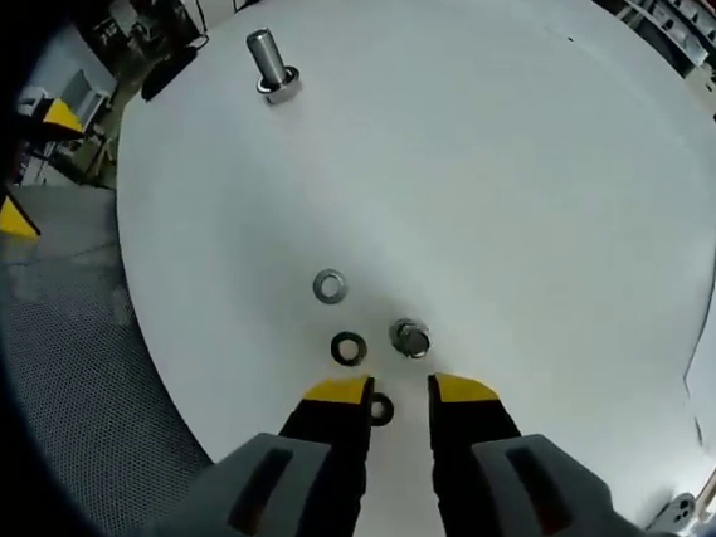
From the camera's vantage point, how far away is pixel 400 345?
0.435ft

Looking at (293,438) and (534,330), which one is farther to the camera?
(534,330)

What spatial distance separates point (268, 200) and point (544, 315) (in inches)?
7.18

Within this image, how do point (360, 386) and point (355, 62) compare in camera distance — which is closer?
point (360, 386)

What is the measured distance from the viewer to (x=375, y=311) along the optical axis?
0.454 feet

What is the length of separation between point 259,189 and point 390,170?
8.8cm

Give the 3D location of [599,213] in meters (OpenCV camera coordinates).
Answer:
(0.167, -0.038, 0.125)

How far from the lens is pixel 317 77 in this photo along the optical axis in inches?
7.29

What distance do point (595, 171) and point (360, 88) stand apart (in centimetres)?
19.6

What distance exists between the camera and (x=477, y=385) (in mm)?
86

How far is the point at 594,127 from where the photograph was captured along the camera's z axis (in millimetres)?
138

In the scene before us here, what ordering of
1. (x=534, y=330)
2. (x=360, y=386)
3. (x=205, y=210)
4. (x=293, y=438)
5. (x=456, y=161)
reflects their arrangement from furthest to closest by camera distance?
(x=205, y=210) > (x=456, y=161) > (x=534, y=330) > (x=360, y=386) > (x=293, y=438)

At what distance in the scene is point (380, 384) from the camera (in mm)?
130

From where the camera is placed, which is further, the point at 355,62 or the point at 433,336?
the point at 355,62

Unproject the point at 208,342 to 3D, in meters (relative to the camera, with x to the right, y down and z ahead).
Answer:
(-0.100, 0.049, 0.151)

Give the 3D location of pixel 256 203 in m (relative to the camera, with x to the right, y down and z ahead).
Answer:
(-0.069, -0.042, 0.164)

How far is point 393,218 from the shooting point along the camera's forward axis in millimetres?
147

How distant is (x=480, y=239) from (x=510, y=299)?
3.8cm

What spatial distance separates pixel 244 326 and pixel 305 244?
0.062 meters

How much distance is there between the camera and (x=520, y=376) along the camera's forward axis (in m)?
0.118

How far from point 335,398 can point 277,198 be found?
0.413 feet

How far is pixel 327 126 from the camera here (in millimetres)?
169

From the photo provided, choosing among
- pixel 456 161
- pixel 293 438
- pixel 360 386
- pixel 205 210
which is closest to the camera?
pixel 293 438
